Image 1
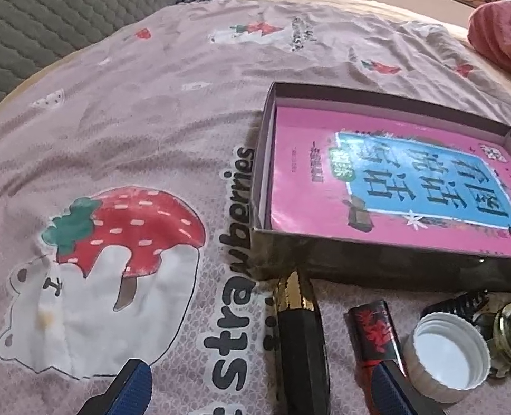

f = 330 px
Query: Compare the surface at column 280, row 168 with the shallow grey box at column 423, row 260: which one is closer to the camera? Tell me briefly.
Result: Pretty sure it's the shallow grey box at column 423, row 260.
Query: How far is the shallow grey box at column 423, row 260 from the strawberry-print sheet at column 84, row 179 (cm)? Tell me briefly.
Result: It's about 26.3 centimetres.
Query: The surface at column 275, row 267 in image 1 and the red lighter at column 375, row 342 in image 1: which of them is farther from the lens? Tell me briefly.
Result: The surface at column 275, row 267 in image 1, I'd say.
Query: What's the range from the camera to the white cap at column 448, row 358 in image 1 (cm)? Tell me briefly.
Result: Close to 14.1 centimetres.
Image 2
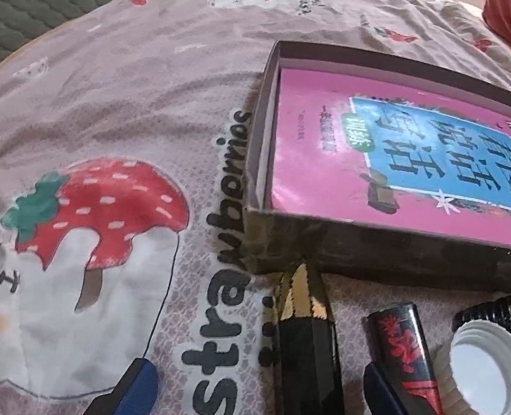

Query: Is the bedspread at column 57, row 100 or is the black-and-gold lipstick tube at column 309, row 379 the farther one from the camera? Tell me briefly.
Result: the bedspread
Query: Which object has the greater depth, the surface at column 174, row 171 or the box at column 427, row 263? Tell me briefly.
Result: It would be the surface at column 174, row 171.
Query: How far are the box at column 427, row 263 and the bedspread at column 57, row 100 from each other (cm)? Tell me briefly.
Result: About 32.0 centimetres apart.
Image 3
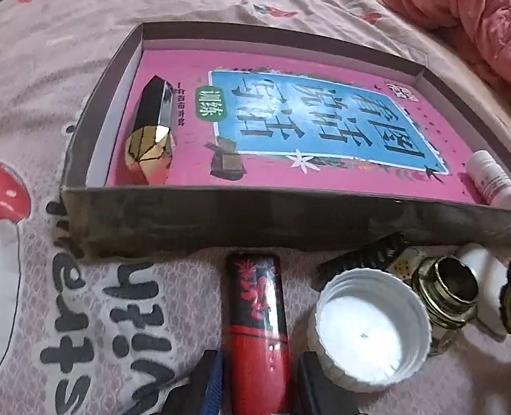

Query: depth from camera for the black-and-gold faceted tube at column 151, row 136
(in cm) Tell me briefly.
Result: Its depth is about 14.5 centimetres.
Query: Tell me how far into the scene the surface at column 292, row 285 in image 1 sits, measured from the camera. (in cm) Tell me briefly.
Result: Approximately 16.2 centimetres.
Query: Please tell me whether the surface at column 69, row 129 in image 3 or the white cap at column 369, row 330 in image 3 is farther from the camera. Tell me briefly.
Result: That's the surface at column 69, row 129 in image 3.
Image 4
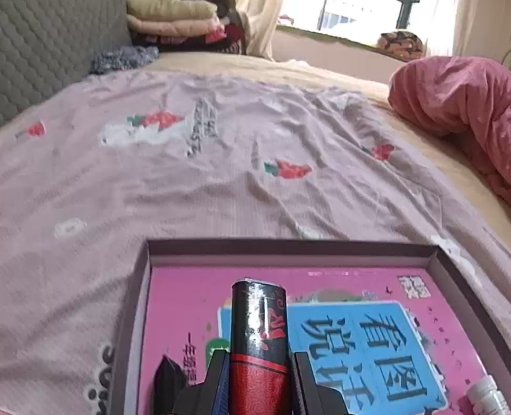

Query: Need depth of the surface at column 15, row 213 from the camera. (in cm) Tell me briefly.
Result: Depth: 31.4 centimetres.
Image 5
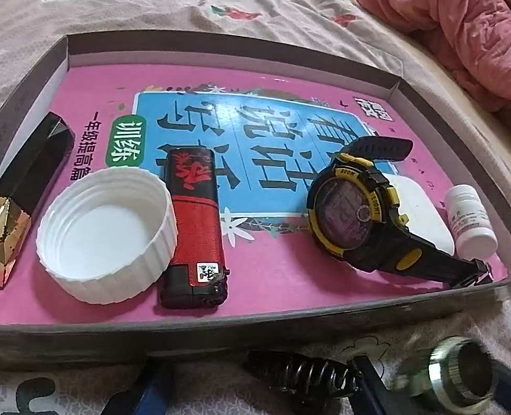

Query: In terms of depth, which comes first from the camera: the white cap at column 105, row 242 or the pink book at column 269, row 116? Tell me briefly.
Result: The white cap.
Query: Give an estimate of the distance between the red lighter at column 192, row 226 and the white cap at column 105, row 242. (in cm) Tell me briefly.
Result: Roughly 3.4 centimetres.
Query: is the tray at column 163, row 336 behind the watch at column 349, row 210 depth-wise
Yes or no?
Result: no
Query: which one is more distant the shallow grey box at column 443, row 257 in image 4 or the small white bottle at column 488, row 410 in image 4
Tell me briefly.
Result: The shallow grey box sits farther back.
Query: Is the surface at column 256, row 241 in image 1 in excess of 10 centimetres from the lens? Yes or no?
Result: yes
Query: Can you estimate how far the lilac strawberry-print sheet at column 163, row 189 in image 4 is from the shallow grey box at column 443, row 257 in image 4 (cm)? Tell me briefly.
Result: That's roughly 33.7 centimetres.
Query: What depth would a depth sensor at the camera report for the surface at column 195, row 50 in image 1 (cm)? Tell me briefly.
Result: It's 51.0 centimetres away.
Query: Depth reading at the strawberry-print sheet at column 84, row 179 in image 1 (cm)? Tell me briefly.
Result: Roughly 25.5 centimetres.
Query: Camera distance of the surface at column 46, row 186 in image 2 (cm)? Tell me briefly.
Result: I'd estimate 17.6 centimetres.
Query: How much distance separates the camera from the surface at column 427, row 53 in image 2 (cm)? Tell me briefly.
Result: Depth: 37.8 centimetres.
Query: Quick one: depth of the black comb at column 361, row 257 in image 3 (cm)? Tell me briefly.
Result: It's 14.3 centimetres away.
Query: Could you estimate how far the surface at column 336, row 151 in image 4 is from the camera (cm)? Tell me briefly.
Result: Maybe 57.4 centimetres.
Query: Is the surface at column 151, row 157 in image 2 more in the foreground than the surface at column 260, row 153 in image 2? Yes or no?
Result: no
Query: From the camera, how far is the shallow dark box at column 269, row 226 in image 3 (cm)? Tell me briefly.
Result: Roughly 13.3 centimetres from the viewpoint.
